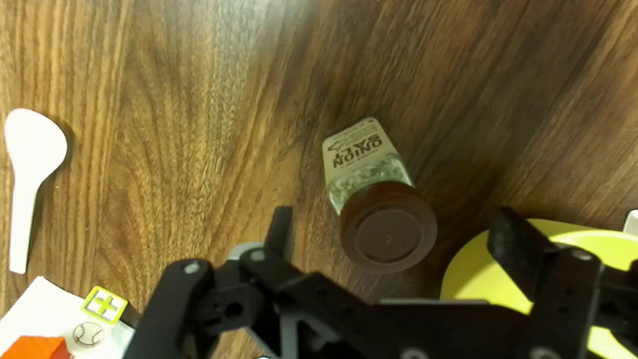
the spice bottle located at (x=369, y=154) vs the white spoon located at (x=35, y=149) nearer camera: the spice bottle
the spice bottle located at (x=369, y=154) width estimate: 3.8 cm
